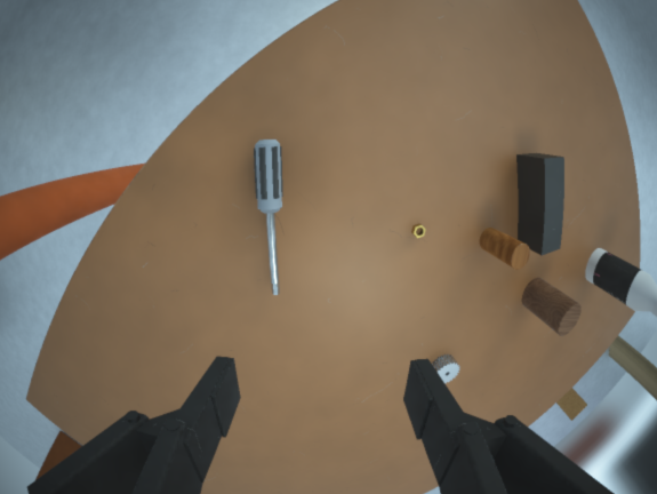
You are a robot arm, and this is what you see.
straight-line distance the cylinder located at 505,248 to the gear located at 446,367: 5.5 inches
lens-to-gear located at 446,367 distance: 10.4 inches
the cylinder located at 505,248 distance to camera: 7.9 inches
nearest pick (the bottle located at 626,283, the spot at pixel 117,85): The bottle located at 626,283
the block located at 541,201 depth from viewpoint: 7.8 inches
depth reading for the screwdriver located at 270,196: 7.2 inches
